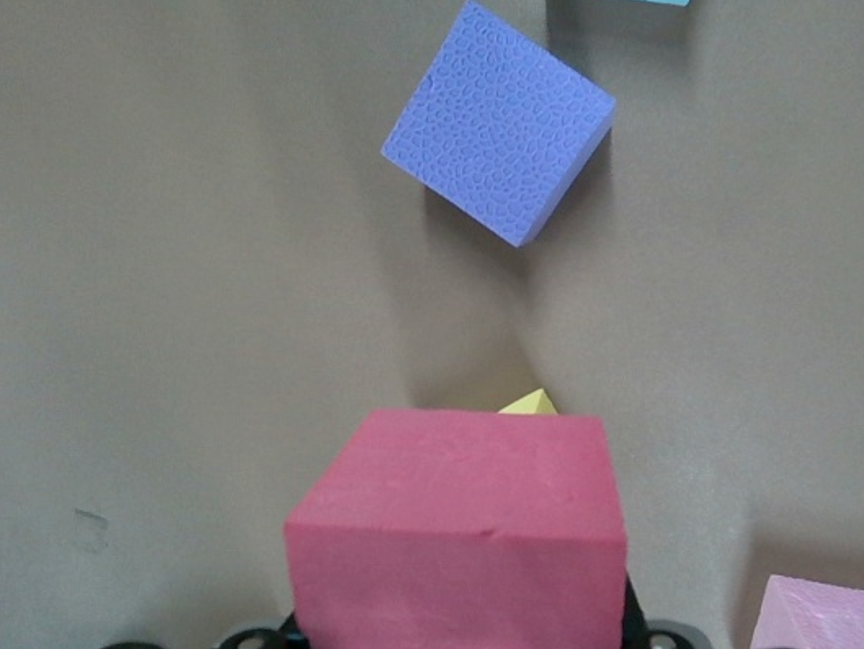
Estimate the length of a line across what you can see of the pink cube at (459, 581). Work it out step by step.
Actual span ≈ 6.0 cm
Edge pixels: (293, 581), (624, 581)
Apparent span = 624 - 293 = 331 px
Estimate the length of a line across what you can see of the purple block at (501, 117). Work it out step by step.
Actual span ≈ 5.9 cm
Edge pixels: (446, 197), (547, 52)
Apparent span = sqrt((547 - 446)^2 + (197 - 52)^2) = 177 px
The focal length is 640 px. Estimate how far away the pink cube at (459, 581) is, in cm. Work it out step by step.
Distance = focal length * actual span / apparent span = 640 * 6.0 / 331 = 11.6 cm
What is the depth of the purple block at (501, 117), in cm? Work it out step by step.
Distance = focal length * actual span / apparent span = 640 * 5.9 / 177 = 21.3 cm
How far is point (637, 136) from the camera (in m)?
0.271
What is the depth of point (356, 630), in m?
0.116
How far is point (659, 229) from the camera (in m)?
0.278
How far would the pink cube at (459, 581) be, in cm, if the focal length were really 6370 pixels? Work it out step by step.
Distance = focal length * actual span / apparent span = 6370 * 6.0 / 331 = 115.5 cm
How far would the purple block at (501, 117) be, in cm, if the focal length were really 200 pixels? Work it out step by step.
Distance = focal length * actual span / apparent span = 200 * 5.9 / 177 = 6.7 cm
